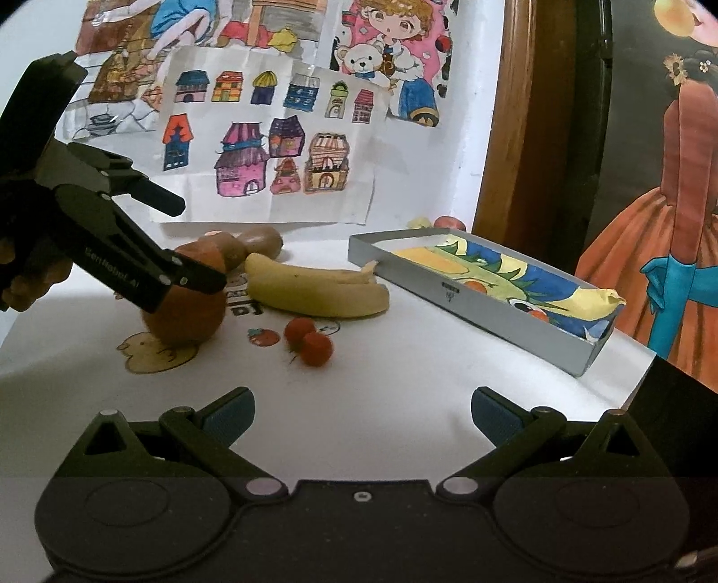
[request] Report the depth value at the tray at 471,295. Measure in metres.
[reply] 0.335
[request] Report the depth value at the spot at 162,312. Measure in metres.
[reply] 0.214
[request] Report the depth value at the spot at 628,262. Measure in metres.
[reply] 0.569
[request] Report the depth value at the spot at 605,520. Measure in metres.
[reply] 0.038
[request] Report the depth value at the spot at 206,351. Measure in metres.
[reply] 0.244
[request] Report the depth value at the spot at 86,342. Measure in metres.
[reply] 0.217
